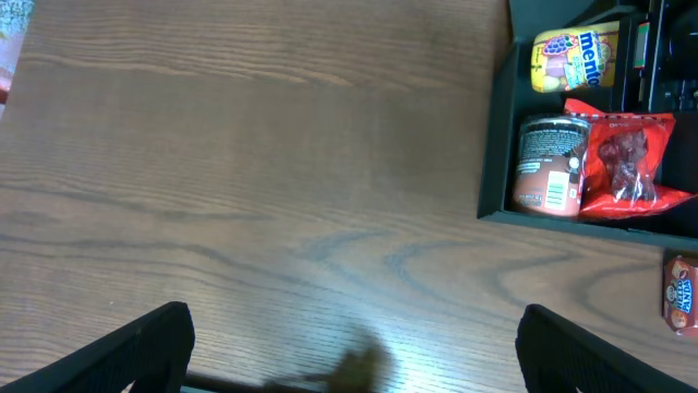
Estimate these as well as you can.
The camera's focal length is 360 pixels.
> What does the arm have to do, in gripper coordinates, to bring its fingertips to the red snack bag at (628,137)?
right by 288 mm, down by 33 mm, forward by 284 mm
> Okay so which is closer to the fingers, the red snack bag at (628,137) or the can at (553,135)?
the can
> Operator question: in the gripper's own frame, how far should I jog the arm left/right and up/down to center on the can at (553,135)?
right by 201 mm, down by 28 mm
